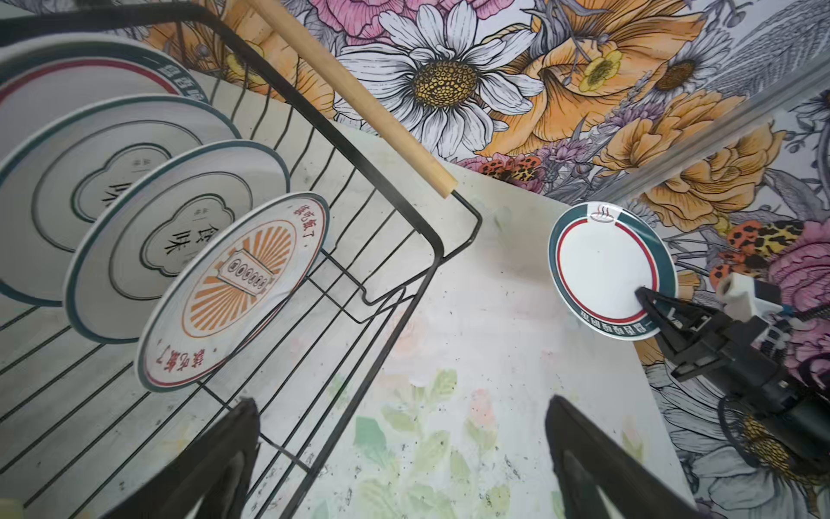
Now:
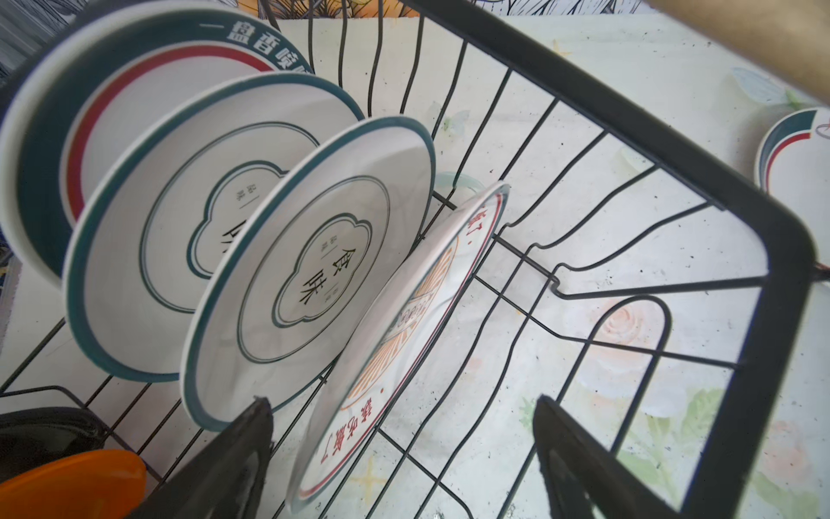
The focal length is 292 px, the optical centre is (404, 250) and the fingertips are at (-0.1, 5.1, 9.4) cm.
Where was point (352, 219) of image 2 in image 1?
[221, 202]
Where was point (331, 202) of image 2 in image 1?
[211, 182]
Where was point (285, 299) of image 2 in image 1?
[154, 242]
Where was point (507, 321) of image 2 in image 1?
[326, 312]
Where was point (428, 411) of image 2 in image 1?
[248, 376]
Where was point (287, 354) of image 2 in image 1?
[146, 297]
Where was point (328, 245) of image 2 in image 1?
[200, 213]
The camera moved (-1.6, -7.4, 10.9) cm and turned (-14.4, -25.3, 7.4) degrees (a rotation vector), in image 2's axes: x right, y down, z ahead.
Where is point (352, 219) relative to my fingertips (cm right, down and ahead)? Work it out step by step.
Same point in image 1: (221, 202)
Lens distortion: small
With the camera's turn undone = (221, 202) rotated by (14.4, 25.3, -7.4) degrees = (355, 150)
Parallax in y = 150 − 219 = -69 px
Pixels from centre = 150 − 250 = -100 px
Depth = (focal length × move down − pixels from centre × move ahead) / parallax = (292 × (-7.4) − (-100) × 10.9) / (-69) = (-2160.8 − (-1090)) / (-69) = -1070.8 / (-69) = 15.5 cm
Right of the camera ≈ -2.8 cm
Down from the camera ≈ -1.5 cm
From the fingertips = (right, down, depth) − fingertips = (-2.8, -1.5, 15.5) − (-0.1, 5.1, 9.4) = (-2.7, -6.6, 6.1) cm
Would the fingertips close on that exact spot? no
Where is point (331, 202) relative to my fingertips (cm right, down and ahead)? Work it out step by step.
Same point in image 1: (211, 182)
Lens distortion: small, but non-square pixels can throw off triangulation
Depth ≈ 13.9 cm
Right of the camera ≈ -3.5 cm
Down from the camera ≈ -2.1 cm
From the fingertips = (right, down, depth) − fingertips = (-3.5, -2.1, 13.9) − (-0.1, 5.1, 9.4) = (-3.4, -7.2, 4.5) cm
Would the fingertips close on that exact spot? no
